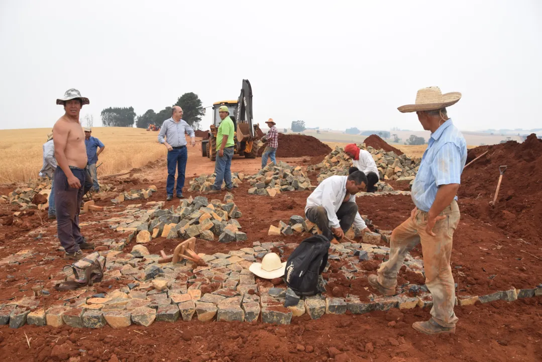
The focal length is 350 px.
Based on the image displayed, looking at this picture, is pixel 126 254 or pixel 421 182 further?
pixel 126 254

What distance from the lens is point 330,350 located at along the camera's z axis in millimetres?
2654

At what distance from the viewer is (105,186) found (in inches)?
394

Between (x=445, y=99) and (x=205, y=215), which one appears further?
(x=205, y=215)

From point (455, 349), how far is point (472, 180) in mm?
7586

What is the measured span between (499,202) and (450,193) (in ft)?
17.7

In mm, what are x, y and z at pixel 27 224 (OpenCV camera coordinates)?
(-4424, 789, 6297)

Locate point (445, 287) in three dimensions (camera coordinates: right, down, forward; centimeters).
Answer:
(135, 82, 269)

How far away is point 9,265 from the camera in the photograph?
419cm

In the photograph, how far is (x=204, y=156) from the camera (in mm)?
19531

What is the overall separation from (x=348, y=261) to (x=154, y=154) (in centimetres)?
1619

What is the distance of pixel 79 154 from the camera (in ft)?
14.0

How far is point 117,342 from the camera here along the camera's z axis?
108 inches

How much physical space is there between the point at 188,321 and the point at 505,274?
3.43m

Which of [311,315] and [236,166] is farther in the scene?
[236,166]

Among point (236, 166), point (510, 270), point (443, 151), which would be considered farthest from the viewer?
point (236, 166)

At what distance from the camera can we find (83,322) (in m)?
2.96

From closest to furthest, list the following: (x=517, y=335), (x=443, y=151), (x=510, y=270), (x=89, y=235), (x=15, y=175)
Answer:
(x=443, y=151), (x=517, y=335), (x=510, y=270), (x=89, y=235), (x=15, y=175)

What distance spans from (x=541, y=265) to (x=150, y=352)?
454 cm

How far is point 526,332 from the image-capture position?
9.57ft

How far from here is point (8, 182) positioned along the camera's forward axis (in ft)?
37.9

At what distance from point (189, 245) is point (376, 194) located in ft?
18.1

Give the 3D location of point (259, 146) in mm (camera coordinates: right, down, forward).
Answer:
(-662, -2062, 20781)
